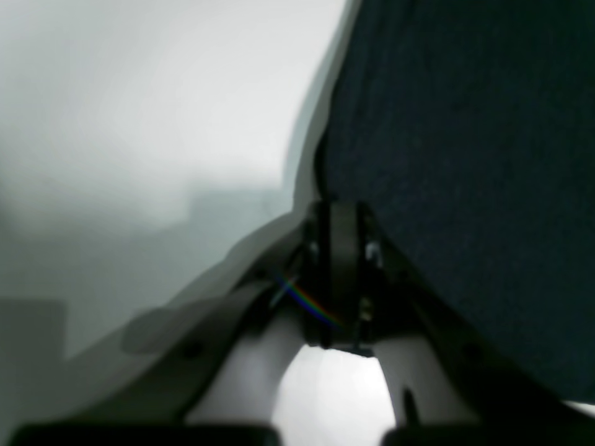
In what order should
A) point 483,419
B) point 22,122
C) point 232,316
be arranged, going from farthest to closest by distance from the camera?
point 22,122
point 232,316
point 483,419

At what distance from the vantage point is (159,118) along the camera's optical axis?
11.4cm

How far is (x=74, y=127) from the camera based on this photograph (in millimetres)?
111

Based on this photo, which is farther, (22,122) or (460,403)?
(22,122)

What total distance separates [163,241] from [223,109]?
48 millimetres

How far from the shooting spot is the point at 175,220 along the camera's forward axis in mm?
113

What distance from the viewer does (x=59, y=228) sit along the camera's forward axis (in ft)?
0.356

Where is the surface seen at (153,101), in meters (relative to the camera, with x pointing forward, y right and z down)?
(0.114, -0.046, -0.039)

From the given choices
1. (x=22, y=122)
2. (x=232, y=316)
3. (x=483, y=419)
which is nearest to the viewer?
(x=483, y=419)

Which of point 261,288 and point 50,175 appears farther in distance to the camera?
point 50,175

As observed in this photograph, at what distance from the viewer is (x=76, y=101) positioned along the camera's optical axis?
0.112 m

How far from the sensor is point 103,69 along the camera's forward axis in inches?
4.45

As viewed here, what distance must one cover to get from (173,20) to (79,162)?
0.181 feet

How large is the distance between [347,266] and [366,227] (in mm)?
14

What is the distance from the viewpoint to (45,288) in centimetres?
10.7

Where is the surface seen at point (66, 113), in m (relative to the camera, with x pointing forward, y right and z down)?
(0.111, -0.070, -0.034)

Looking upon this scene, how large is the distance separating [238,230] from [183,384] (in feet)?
0.213

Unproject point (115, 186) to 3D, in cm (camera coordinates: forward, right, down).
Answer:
(11.1, -5.6, -1.1)

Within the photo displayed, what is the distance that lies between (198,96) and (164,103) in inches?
0.43

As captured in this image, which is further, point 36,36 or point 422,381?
point 36,36

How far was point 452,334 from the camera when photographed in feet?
0.205

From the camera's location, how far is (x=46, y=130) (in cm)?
11.0

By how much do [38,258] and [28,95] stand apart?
0.049m
